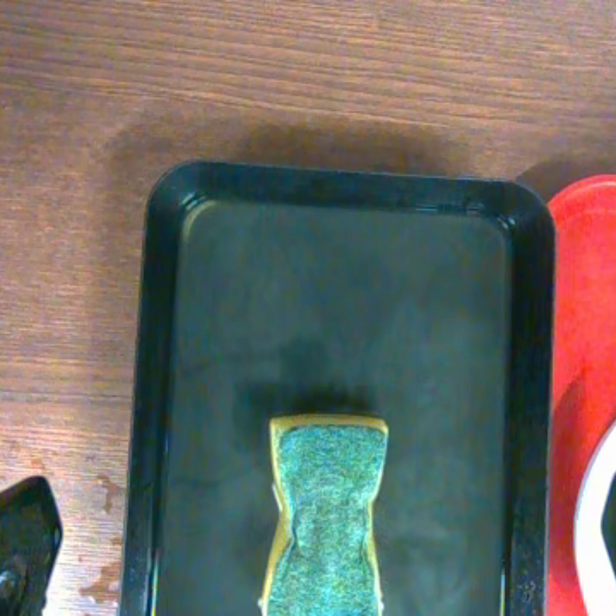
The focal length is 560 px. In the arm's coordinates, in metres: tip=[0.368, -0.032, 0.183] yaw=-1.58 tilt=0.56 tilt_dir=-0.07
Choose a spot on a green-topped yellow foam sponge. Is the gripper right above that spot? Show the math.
Green-topped yellow foam sponge: at (327, 445)
Spot straight below the gripper: (317, 417)
Gap right in the picture ≈ 0.005 m
Gap up in the picture ≈ -0.013 m
Picture right, in the arm's axes = (cos(yaw), sin(yaw)) = (cos(-1.58), sin(-1.58)) = (-0.009, -1.000)
Picture up, in the arm's axes = (-sin(yaw), cos(yaw)) = (1.000, -0.009)
Move = gap right × picture right + gap up × picture up = 0.005 × (-0.009, -1.000) + (-0.013) × (1.000, -0.009) = (-0.013, -0.005) m
Target = tip + move = (0.368, -0.032) + (-0.013, -0.005) = (0.355, -0.037) m
Length of the move = √((-0.013)² + (-0.005)²) = 0.014 m
Lined up (within 0.02 m)? 0.014 < 0.02, so yes
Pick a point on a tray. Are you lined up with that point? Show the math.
Tray: at (346, 288)
Spot straight below the gripper: (317, 417)
Gap right in the picture ≈ 0.014 m
Gap up in the picture ≈ 0.064 m
Picture right, in the arm's axes = (cos(yaw), sin(yaw)) = (cos(-1.58), sin(-1.58)) = (-0.009, -1.000)
Picture up, in the arm's axes = (-sin(yaw), cos(yaw)) = (1.000, -0.009)
Move = gap right × picture right + gap up × picture up = 0.014 × (-0.009, -1.000) + 0.064 × (1.000, -0.009) = (0.064, -0.015) m
Target = tip + move = (0.368, -0.032) + (0.064, -0.015) = (0.432, -0.047) m
Length of the move = √(0.064² + (-0.015)²) = 0.066 m
Lined up (within 0.02 m)? 0.066 ≥ 0.02, so no
